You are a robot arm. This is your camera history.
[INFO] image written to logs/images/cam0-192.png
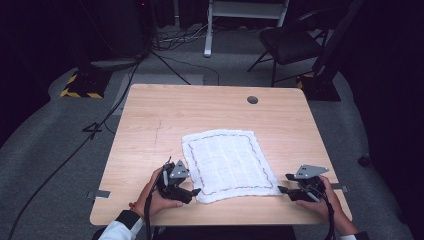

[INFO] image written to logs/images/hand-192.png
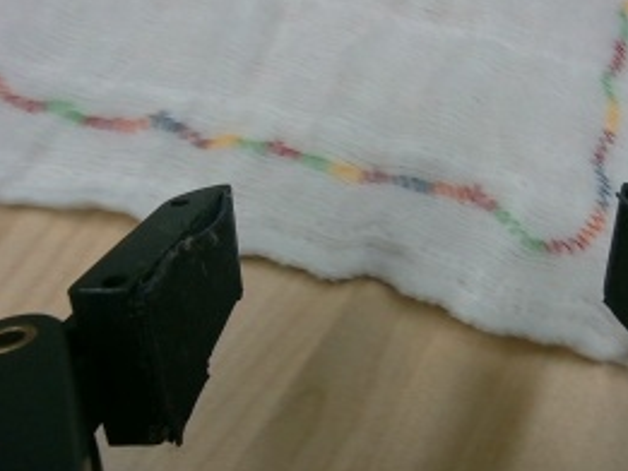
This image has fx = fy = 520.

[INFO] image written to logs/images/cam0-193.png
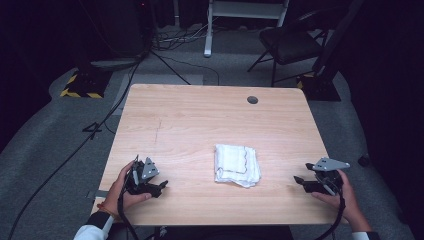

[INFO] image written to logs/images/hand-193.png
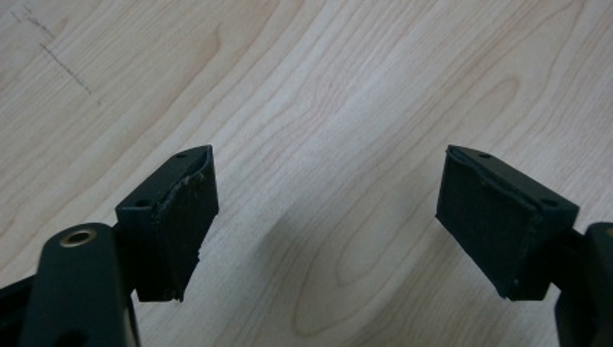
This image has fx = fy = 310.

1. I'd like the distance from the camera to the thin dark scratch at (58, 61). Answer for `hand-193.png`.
Around 7.0 inches
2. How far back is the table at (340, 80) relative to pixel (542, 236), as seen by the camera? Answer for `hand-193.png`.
Around 2.8 inches
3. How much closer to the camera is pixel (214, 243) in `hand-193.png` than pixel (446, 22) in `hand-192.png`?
1.9 inches
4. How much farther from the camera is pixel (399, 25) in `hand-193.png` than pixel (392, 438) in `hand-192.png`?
1.0 inches
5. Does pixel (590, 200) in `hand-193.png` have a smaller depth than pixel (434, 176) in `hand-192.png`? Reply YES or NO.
YES
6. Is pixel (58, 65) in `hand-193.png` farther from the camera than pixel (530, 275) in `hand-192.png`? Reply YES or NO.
YES
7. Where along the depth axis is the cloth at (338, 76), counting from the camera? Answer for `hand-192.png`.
Around 6.4 inches
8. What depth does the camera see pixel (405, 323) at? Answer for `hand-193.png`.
Around 3.9 inches
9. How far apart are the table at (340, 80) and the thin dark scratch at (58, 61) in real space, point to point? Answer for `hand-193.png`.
Around 6.5 inches
